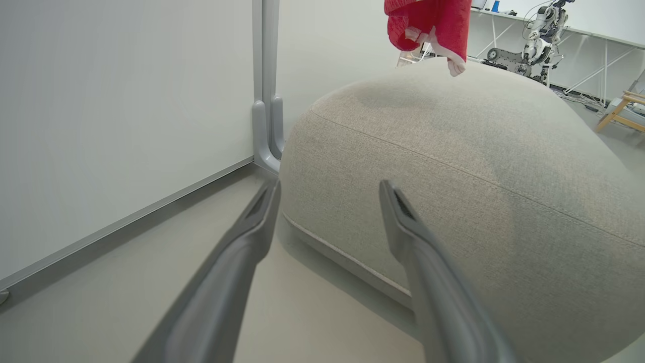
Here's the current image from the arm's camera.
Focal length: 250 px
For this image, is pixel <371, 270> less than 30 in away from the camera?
Yes.
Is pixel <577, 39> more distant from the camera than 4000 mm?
No.
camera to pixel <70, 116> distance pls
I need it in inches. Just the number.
13.4
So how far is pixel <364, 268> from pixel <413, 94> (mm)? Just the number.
318
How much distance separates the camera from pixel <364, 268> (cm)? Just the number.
41.8
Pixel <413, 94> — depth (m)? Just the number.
0.432
